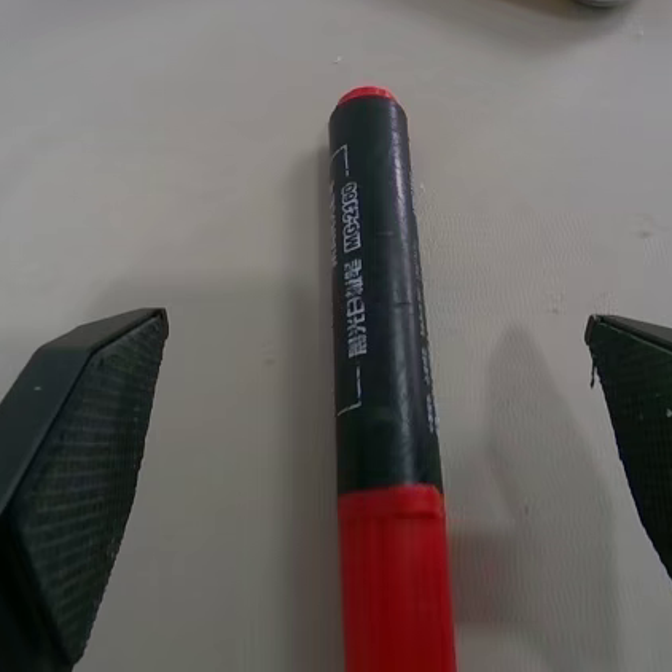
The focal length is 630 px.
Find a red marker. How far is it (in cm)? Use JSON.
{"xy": [395, 583], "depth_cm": 9.4}
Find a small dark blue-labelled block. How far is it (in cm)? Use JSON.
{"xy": [67, 433], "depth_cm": 6.6}
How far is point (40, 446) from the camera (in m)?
0.062
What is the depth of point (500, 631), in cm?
9.9
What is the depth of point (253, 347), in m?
0.129
